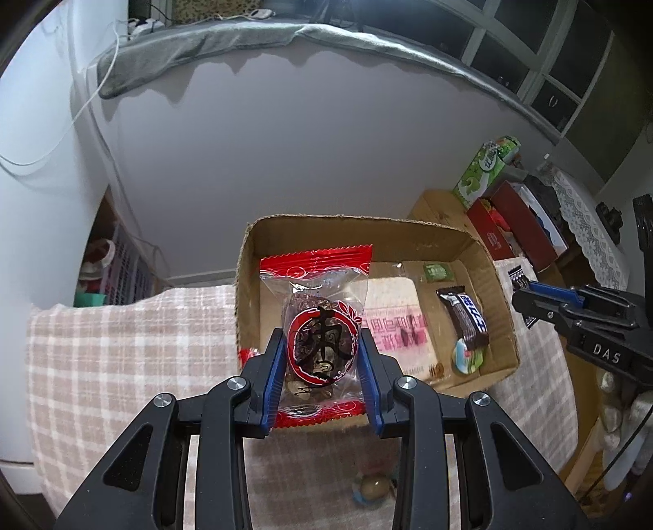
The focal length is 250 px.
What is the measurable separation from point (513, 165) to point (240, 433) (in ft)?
3.23

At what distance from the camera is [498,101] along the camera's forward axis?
477 millimetres

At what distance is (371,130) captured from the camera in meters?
0.55

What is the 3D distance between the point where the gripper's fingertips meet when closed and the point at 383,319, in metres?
0.09

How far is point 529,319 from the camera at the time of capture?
0.485 feet

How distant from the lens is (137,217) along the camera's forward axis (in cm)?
57.8

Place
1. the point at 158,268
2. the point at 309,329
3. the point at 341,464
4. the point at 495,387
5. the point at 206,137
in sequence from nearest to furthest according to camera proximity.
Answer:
the point at 309,329
the point at 341,464
the point at 495,387
the point at 206,137
the point at 158,268

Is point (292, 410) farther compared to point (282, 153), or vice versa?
point (282, 153)

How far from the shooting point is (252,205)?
26.97 inches

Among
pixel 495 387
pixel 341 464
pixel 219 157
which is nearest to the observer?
pixel 341 464

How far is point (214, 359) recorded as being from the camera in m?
0.20

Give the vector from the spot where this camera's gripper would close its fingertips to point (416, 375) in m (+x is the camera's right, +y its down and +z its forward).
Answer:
(0.077, 0.050, 0.051)

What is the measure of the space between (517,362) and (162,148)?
71.7cm

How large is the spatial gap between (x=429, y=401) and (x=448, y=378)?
19.6 cm

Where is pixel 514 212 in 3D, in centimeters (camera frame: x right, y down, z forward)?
(63.0, -19.1, 62.9)

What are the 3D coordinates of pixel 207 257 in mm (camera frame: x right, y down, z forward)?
(-409, -50, 836)

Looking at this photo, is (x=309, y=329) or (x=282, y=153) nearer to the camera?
(x=309, y=329)

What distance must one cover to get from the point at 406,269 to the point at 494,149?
0.68 meters

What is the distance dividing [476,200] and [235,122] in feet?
2.53

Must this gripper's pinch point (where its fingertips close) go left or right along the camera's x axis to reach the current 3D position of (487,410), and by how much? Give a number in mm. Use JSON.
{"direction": "right", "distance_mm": 53}

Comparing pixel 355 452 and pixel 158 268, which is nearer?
pixel 355 452

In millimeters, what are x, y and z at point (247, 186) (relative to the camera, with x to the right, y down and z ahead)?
(-198, -223, 621)

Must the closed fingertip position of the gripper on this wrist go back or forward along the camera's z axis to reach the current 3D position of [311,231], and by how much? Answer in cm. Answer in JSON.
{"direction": "forward", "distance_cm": 10.2}

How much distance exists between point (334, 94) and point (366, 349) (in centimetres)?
54.0

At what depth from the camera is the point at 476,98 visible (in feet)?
1.55

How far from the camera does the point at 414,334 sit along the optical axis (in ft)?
0.69

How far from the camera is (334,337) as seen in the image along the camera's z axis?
0.11 meters
